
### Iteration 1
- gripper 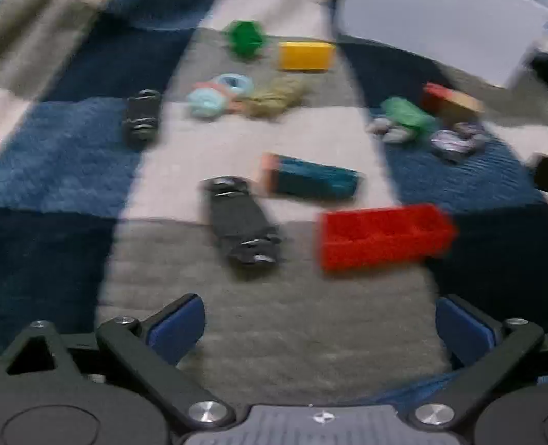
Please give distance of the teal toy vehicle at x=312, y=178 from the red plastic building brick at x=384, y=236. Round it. Roughly 6 centimeters in a straight line.

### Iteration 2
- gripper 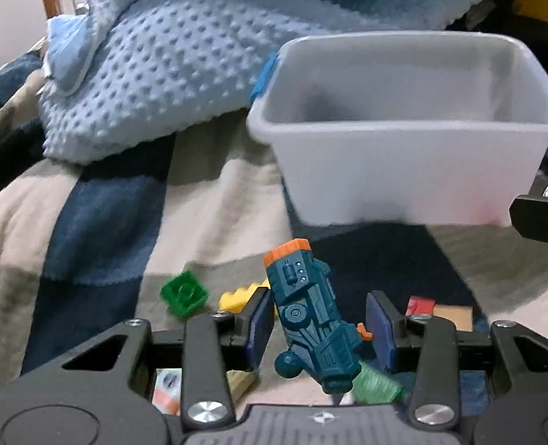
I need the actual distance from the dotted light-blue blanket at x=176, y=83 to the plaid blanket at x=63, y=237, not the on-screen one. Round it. About 22 centimeters, straight-line.
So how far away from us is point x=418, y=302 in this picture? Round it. That's 27 centimeters.
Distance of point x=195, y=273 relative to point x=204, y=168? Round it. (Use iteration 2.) Around 16 centimeters.
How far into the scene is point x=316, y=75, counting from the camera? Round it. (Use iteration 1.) Roughly 35 centimeters from the viewpoint.

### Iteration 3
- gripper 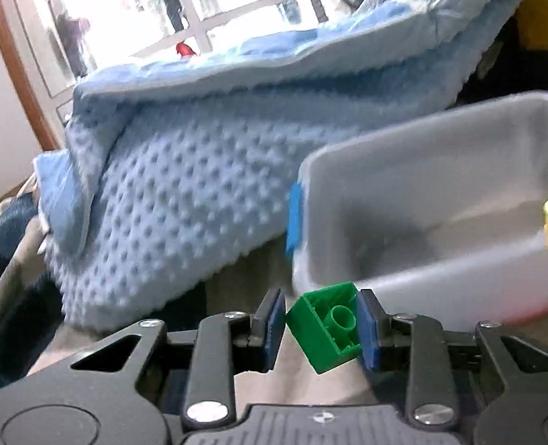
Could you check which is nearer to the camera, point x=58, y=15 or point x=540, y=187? Point x=540, y=187, by the look of it.
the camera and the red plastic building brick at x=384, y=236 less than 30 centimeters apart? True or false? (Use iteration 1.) True
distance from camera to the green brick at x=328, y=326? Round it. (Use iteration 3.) Estimated at 14 centimeters.
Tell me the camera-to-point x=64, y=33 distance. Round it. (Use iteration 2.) About 53 centimeters from the camera.
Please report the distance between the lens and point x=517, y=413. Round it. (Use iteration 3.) 5 centimeters from the camera.
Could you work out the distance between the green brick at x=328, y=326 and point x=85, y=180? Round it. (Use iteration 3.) Estimated: 35 centimeters.
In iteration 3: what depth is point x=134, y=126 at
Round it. Approximately 43 centimeters.
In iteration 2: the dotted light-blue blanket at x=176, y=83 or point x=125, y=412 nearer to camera Pretty sure it's point x=125, y=412.
